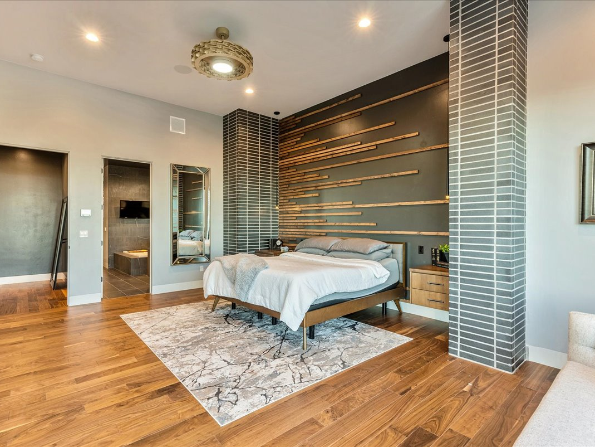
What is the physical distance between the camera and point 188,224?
570cm

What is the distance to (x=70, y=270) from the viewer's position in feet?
14.5

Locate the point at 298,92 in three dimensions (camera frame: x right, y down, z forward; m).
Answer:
(0.01, -2.08, 5.02)

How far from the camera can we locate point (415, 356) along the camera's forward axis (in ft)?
9.36

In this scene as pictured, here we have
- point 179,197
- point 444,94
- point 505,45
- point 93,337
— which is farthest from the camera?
point 179,197

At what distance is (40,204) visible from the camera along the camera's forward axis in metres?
6.05

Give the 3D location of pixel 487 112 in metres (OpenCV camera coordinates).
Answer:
(1.59, -0.93, 2.72)

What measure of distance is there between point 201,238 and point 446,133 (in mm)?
4318

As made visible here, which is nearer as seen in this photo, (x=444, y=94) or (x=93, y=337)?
(x=93, y=337)

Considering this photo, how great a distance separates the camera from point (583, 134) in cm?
256

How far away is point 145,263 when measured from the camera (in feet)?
23.3

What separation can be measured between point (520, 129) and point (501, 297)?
4.66 ft

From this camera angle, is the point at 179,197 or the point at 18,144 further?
the point at 179,197

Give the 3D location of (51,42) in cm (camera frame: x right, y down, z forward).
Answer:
(-282, -206, 350)

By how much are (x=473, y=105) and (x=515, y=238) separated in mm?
1185

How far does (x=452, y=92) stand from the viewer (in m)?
2.93

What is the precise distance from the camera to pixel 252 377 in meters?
2.42

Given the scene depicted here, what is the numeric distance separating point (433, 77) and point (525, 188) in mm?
1948

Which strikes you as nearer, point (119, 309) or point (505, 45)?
point (505, 45)

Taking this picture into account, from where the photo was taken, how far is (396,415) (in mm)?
1986

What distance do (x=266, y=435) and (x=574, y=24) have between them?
148 inches

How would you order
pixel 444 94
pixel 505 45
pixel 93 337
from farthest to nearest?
pixel 444 94 > pixel 93 337 > pixel 505 45

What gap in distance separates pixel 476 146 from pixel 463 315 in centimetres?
147
